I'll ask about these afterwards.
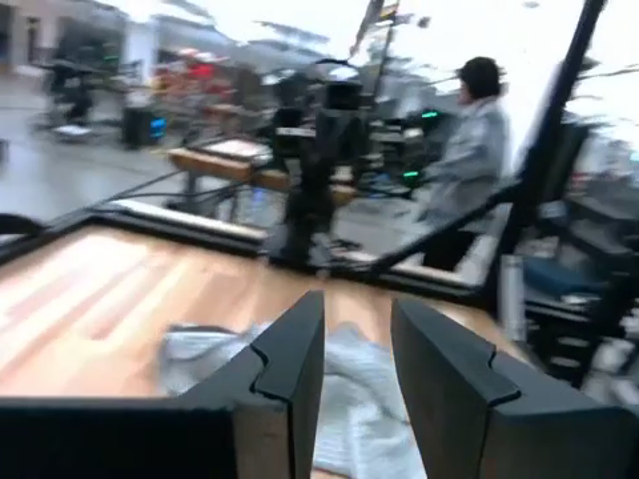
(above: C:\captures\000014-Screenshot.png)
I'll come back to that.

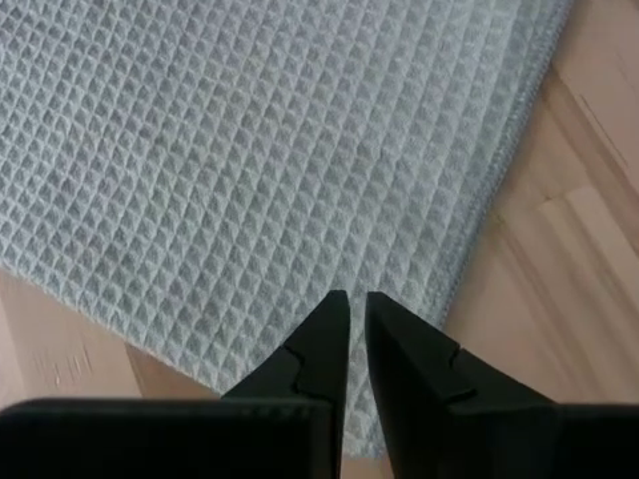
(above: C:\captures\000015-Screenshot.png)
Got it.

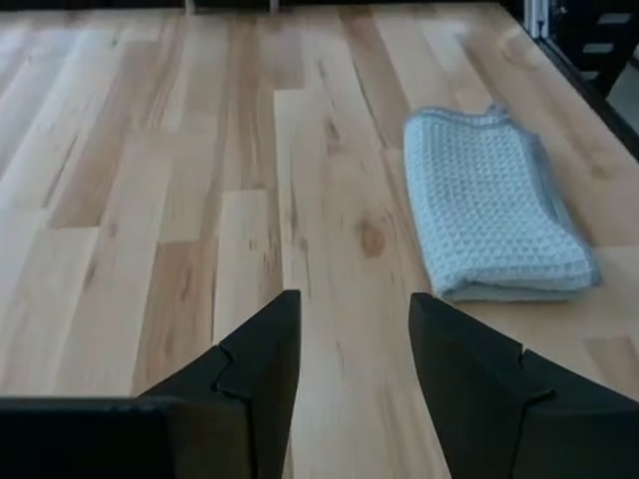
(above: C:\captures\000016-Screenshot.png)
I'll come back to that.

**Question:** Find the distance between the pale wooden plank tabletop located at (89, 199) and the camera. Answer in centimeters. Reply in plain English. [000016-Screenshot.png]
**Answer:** The depth is 34.5 centimeters.

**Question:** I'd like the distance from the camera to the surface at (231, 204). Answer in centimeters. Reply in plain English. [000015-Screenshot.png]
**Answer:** The surface at (231, 204) sits about 16.8 centimeters away.

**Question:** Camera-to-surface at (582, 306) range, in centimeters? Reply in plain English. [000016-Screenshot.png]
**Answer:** It's roughly 29.7 centimeters from the lens.

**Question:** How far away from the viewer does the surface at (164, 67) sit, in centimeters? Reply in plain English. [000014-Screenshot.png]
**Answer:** The surface at (164, 67) sits about 424.9 centimeters away.

